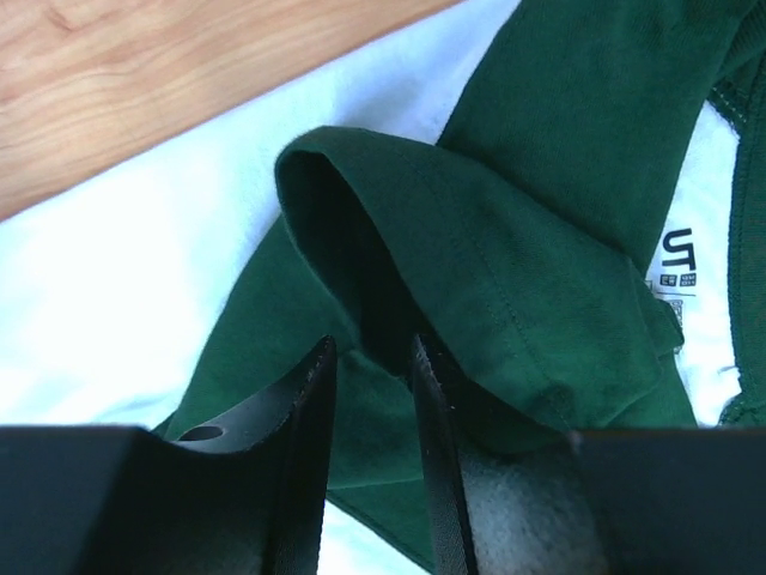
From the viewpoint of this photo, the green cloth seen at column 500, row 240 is 14 cm away.
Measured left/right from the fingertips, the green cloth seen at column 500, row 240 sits 4 cm to the right.
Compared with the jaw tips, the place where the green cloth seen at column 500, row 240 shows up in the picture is higher.
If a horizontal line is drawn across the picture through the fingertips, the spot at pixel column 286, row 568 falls below it.
